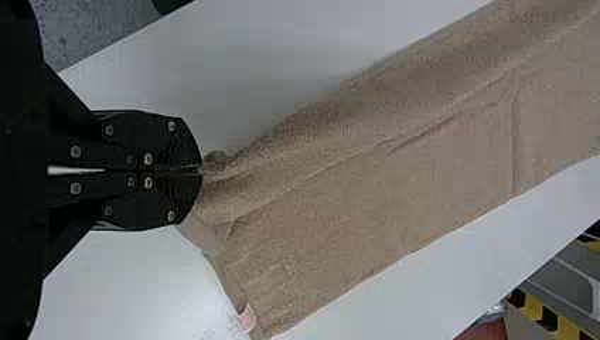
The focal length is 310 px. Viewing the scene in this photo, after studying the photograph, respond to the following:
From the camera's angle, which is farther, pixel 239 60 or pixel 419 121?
pixel 419 121

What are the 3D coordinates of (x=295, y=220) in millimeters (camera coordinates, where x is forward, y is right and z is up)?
(330, -10, -55)

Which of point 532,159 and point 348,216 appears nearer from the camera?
point 348,216

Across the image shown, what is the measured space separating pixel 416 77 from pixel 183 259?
12.11 inches

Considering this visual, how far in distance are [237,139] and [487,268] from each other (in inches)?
17.68

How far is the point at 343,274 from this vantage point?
37.7 cm

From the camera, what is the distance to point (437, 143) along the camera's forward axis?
369 mm

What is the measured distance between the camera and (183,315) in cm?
31.6

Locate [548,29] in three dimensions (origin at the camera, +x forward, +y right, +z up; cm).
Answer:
(35.8, 28.6, 16.4)

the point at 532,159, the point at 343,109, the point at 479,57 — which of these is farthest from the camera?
the point at 532,159

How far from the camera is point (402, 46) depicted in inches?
12.57

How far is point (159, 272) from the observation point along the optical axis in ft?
0.97

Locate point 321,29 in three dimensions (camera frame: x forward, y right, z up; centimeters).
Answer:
(28.2, 1.6, 12.9)

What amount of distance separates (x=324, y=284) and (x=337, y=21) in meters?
0.29

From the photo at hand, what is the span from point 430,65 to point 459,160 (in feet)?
0.43

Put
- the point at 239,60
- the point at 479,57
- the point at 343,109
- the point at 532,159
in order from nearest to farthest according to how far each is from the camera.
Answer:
the point at 239,60 → the point at 343,109 → the point at 479,57 → the point at 532,159

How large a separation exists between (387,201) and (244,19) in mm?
249

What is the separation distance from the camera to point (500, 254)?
49.0cm

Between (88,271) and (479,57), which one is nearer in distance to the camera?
(88,271)

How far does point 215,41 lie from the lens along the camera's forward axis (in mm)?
258

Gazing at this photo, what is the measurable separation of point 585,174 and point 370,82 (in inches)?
17.90

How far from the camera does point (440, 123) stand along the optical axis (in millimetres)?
359

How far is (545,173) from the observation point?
18.00 inches
